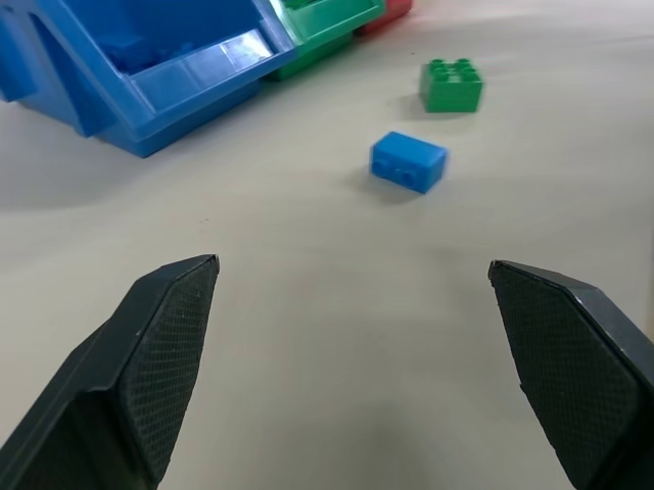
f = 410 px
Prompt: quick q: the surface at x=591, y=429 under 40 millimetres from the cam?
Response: Nope.

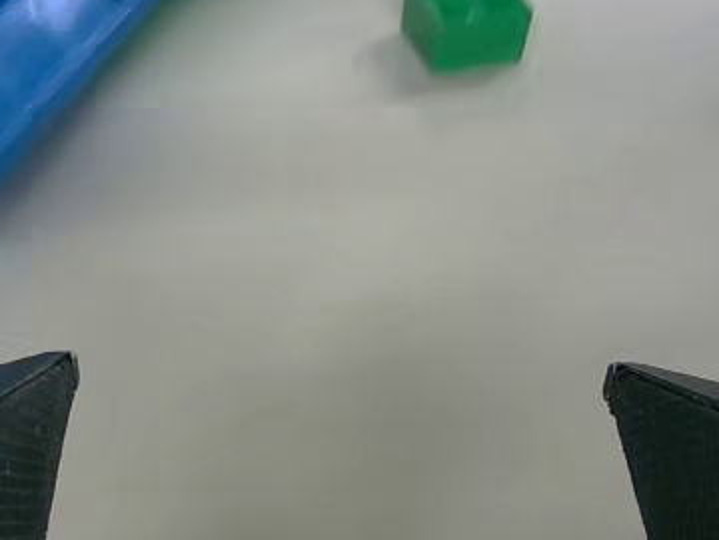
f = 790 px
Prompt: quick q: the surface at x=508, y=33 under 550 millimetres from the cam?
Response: Yep.

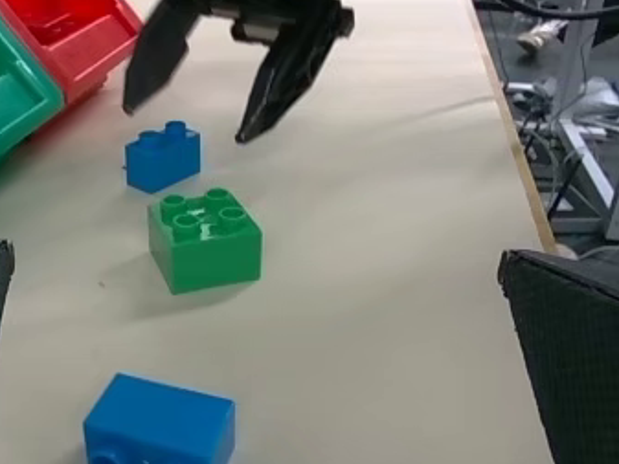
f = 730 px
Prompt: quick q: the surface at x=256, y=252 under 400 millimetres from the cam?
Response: Yep.

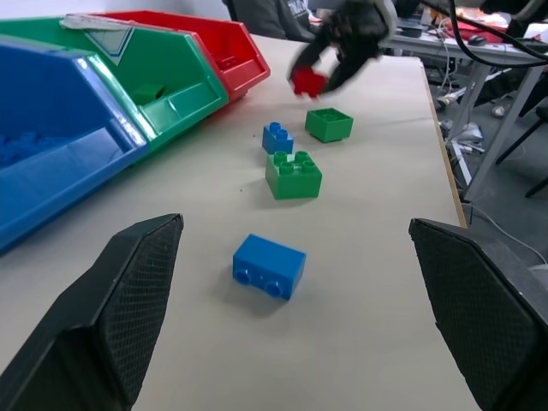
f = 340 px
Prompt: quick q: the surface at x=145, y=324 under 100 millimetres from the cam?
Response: Yep.

